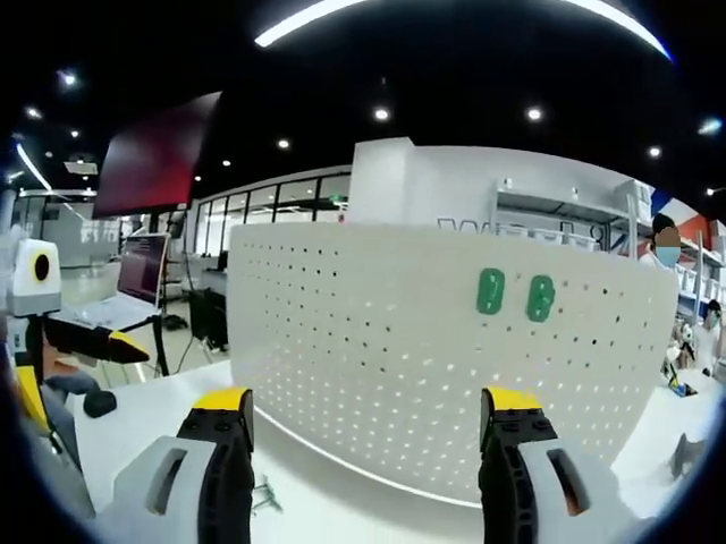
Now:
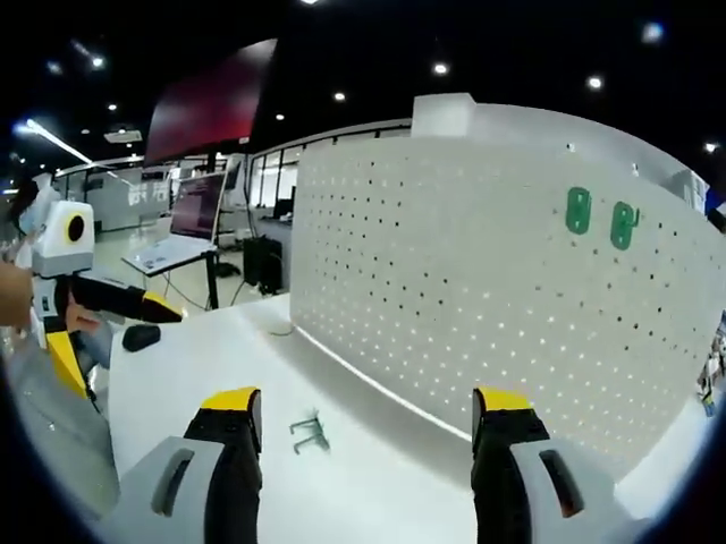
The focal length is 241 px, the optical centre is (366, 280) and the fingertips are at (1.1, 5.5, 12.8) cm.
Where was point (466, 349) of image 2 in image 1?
[413, 410]
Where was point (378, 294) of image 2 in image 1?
[320, 362]
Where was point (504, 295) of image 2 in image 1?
[439, 363]
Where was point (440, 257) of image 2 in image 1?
[377, 328]
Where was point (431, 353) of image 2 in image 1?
[379, 416]
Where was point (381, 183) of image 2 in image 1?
[316, 254]
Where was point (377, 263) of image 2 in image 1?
[316, 333]
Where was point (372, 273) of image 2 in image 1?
[313, 343]
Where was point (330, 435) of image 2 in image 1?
[281, 498]
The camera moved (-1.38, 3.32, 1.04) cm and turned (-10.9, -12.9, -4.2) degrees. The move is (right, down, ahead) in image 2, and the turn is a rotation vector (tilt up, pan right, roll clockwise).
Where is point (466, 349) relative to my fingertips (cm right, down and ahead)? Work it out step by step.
Same point in image 1: (413, 410)
Lens distortion: too large to triangulate
Estimated depth ≈ 25.4 cm
Right of the camera ≈ 11.6 cm
Down from the camera ≈ 8.0 cm
Offset = (right, down, depth) − fingertips = (11.6, 8.0, 25.4) − (1.1, 5.5, 12.8) = (10.5, 2.5, 12.6) cm
If I closed now, would that point be between the fingertips? no
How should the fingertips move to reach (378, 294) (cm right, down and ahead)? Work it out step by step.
Same point in image 1: (320, 362)
Lens distortion: too large to triangulate
Estimated depth ≈ 33.1 cm
Right of the camera = (x − centre x) × depth ÷ focal length = (378 − 366) × 33.1 ÷ 241 = 1.6 cm
Down from the camera = (y − centre y) × depth ÷ focal length = (294 − 280) × 33.1 ÷ 241 = 1.9 cm
Offset = (right, down, depth) − fingertips = (1.6, 1.9, 33.1) − (1.1, 5.5, 12.8) = (0.5, -3.6, 20.3) cm
If I closed now, would that point be between the fingertips? no
